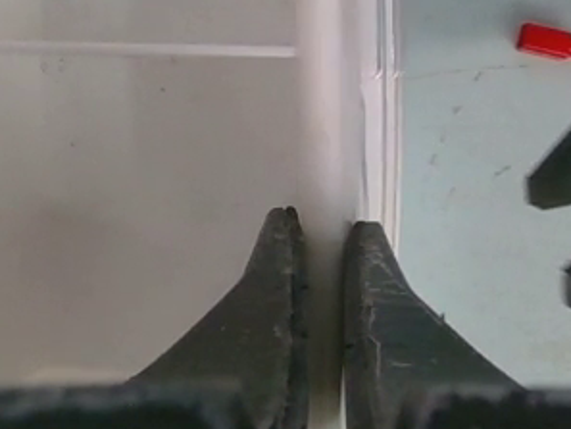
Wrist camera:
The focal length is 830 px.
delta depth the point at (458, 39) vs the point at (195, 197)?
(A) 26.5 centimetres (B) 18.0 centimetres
B
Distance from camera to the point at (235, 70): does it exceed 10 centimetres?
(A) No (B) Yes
B
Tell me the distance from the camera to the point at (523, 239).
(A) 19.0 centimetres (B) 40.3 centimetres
B
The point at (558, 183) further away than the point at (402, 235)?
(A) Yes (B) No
B
